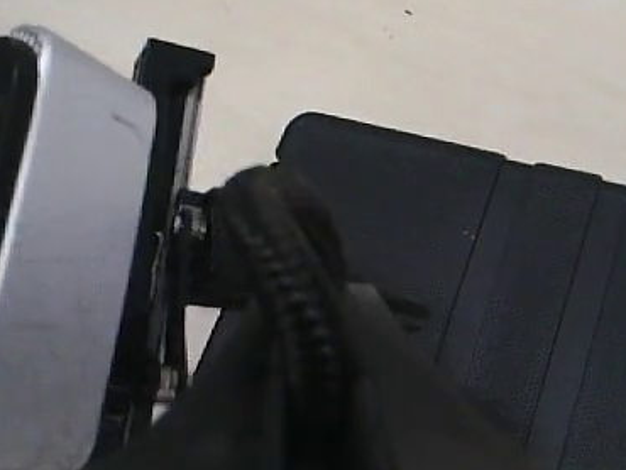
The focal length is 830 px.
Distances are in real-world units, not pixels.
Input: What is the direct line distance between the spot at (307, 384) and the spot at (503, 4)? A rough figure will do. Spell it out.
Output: forty centimetres
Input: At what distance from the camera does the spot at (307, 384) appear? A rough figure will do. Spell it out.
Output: nine centimetres
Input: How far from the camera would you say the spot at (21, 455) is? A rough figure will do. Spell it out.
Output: fourteen centimetres
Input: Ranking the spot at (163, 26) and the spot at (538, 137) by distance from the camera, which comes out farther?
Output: the spot at (163, 26)
